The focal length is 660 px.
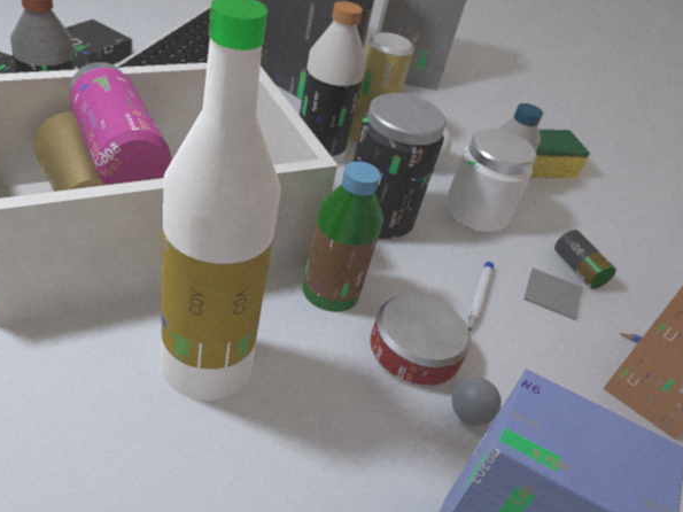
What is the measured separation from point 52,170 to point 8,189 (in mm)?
101

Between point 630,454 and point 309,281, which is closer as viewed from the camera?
point 630,454

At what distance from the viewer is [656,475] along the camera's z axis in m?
0.35

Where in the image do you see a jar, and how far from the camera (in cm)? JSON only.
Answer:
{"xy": [490, 179], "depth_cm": 71.2}

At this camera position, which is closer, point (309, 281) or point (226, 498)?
point (226, 498)

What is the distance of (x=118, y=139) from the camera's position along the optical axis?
51.1 centimetres

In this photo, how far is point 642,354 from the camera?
575mm

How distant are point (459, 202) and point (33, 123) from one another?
45.4 centimetres

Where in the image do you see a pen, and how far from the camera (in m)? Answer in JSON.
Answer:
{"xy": [480, 294], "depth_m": 0.666}

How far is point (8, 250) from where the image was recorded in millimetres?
487

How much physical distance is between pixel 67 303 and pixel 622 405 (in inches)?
19.69

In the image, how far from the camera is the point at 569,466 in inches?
13.68

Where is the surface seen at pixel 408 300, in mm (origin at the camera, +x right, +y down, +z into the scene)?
(60, 40, 601)

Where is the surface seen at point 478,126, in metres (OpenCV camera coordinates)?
(0.192, -0.182, 0.952)

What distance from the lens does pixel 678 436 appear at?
591 millimetres

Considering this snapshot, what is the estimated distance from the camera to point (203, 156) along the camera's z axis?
38.7 cm

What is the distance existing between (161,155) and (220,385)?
193 mm

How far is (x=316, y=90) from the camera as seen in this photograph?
2.426 ft
